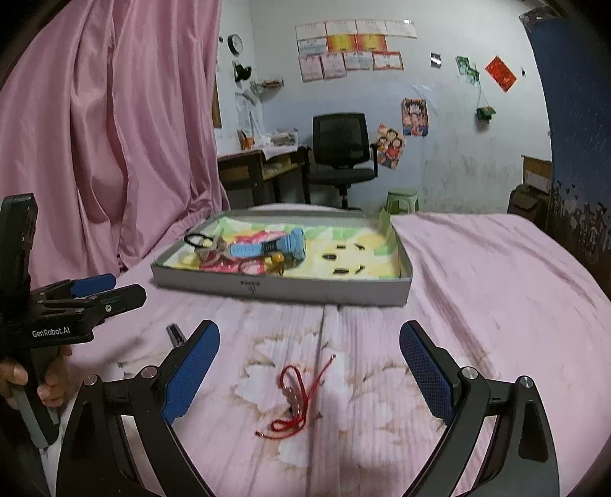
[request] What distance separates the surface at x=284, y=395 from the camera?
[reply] 15.6 centimetres
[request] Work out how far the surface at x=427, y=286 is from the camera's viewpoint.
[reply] 27.1 centimetres
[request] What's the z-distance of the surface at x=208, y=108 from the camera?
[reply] 91.4 centimetres
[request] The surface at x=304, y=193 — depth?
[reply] 213.7 centimetres
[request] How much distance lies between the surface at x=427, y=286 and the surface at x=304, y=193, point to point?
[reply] 197.9 centimetres
